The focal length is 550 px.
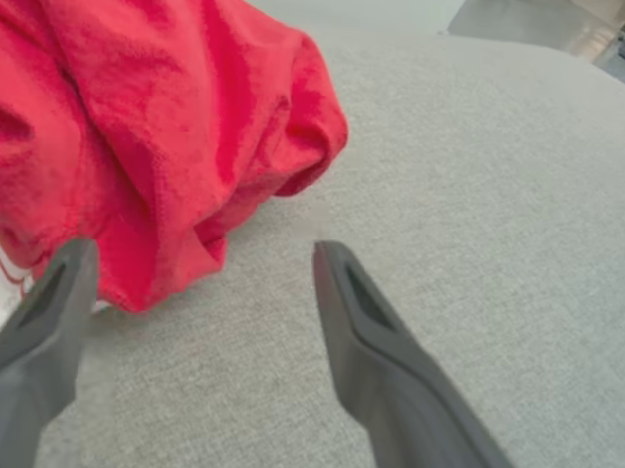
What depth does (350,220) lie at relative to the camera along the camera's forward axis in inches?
11.52

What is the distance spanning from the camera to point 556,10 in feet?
10.450

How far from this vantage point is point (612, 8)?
370.7 cm

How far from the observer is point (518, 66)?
0.655m

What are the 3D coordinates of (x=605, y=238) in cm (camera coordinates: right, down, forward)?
(19.4, 0.2, 42.2)

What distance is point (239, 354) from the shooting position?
0.656ft

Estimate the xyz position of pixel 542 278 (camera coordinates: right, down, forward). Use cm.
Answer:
(12.6, 2.5, 34.4)

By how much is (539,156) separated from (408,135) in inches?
5.34

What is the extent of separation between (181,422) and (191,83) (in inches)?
4.24

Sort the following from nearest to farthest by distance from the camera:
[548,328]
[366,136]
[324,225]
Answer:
[324,225] → [548,328] → [366,136]

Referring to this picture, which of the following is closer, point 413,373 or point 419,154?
point 413,373

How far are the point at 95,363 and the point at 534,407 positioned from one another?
0.622ft

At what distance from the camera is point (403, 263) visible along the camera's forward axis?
0.290m

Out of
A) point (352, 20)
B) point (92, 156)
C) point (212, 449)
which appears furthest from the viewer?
point (352, 20)

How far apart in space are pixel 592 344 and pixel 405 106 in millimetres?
198

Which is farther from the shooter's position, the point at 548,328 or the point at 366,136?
the point at 366,136

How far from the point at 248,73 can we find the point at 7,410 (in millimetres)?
147

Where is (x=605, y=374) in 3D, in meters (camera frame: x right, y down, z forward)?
(0.142, 0.069, 0.310)

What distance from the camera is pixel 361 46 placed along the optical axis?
19.26 inches

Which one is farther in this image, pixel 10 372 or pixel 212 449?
pixel 212 449

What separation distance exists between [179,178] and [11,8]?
7.2 cm

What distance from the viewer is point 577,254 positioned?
38.5 centimetres

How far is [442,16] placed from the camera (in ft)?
3.796
